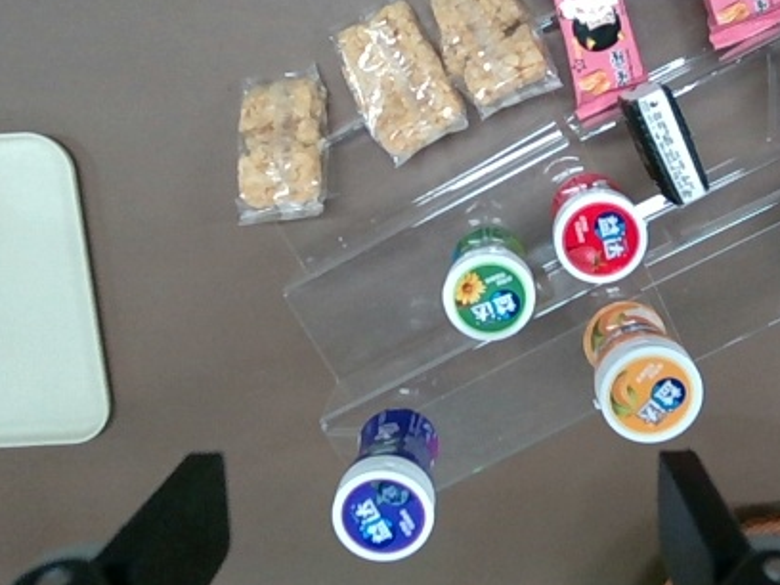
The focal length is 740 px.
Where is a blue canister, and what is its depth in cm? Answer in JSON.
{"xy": [383, 501], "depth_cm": 39.6}
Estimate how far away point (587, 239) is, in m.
0.436
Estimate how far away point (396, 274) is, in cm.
61.3
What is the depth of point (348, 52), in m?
0.561
